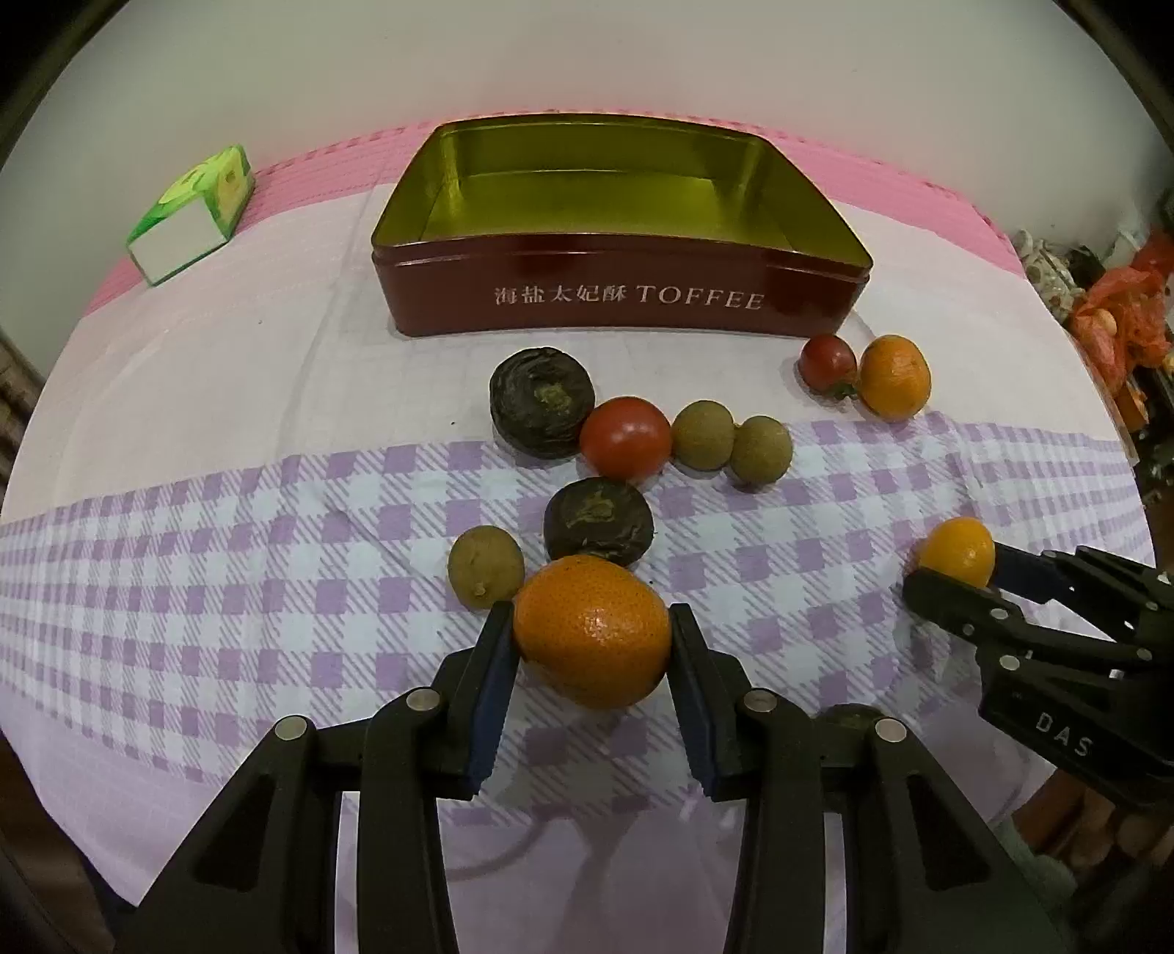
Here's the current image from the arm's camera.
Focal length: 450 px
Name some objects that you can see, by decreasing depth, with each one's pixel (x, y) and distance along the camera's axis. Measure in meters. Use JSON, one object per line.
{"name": "brown metal tin box", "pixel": [549, 220], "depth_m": 0.236}
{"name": "red tomato", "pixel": [828, 365], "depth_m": 0.174}
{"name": "olive green round fruit", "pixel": [704, 432], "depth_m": 0.153}
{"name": "olive green round fruit", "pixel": [762, 452], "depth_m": 0.151}
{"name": "dark dried mushroom", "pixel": [541, 399], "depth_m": 0.150}
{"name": "red tomato", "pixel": [626, 438], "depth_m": 0.144}
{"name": "dark dried mushroom", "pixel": [610, 519], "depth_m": 0.135}
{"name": "olive green round fruit", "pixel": [486, 565], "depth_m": 0.132}

